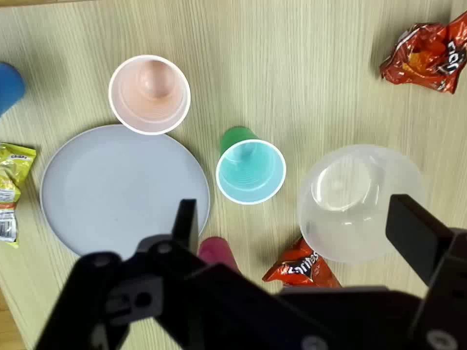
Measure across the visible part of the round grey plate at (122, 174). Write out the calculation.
Actual size ≈ 26.1 cm
Edges: (45, 216), (198, 163)
Size in the image = √((198 − 45)² + (216 − 163)²) = 162 px
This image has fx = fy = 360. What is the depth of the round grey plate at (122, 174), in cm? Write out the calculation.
Depth = focal length × actual size ÷ size in the image = 360 × 26.1 ÷ 162 = 58.0 cm
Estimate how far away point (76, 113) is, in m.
0.53
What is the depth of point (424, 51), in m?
0.50
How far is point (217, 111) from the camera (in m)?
0.54
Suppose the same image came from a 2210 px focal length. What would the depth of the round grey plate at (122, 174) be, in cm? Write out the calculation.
Depth = focal length × actual size ÷ size in the image = 2210 × 26.1 ÷ 162 = 356.1 cm
